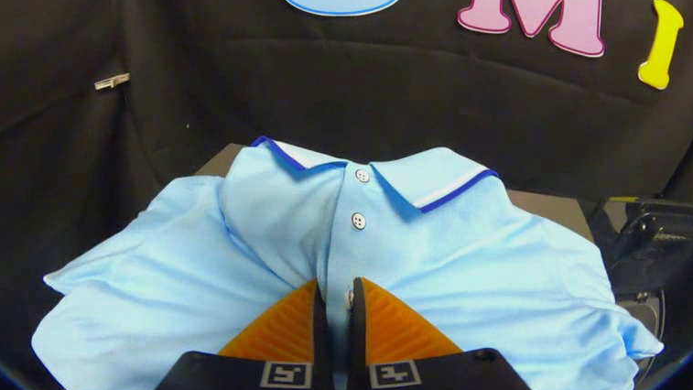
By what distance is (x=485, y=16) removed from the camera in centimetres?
52.0

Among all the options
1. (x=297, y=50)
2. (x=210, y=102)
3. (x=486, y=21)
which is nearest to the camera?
(x=486, y=21)

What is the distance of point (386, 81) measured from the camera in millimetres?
713

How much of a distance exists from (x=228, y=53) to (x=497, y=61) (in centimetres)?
75.2

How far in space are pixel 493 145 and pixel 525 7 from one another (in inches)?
17.56

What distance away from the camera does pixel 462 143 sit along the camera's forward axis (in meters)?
0.795

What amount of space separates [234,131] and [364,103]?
0.487 m

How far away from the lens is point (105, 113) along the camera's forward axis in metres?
0.769

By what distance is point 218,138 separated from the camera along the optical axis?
1.029m

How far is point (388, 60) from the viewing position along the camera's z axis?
0.671m

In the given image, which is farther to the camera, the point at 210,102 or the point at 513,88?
the point at 210,102

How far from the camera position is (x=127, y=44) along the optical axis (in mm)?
708

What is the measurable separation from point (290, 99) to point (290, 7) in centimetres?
30.9

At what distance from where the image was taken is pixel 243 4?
2.026ft

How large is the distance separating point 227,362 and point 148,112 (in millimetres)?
1170

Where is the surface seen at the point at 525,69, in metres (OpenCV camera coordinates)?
(0.451, -0.344, 0.587)

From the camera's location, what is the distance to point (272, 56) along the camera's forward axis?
73.0cm

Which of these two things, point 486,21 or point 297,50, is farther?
point 297,50

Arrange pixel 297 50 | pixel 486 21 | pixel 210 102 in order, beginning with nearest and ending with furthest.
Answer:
pixel 486 21, pixel 297 50, pixel 210 102

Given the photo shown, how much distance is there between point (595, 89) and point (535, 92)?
20.3cm

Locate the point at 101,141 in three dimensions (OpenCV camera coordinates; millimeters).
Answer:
(-878, -187, 792)

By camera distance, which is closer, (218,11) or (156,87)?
(218,11)

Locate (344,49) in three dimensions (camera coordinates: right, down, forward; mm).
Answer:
(-4, -417, 673)
